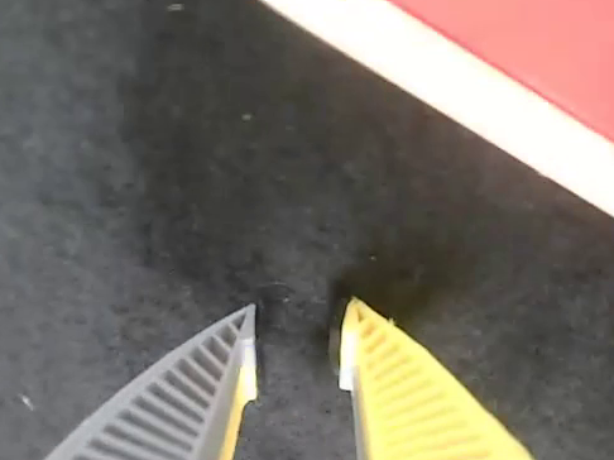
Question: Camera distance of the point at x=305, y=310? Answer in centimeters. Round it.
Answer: 12 cm

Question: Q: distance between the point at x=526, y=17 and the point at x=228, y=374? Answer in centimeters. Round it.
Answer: 8 cm

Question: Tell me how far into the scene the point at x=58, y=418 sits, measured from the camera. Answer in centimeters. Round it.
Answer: 13 cm

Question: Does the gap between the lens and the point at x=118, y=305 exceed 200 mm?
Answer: Nope

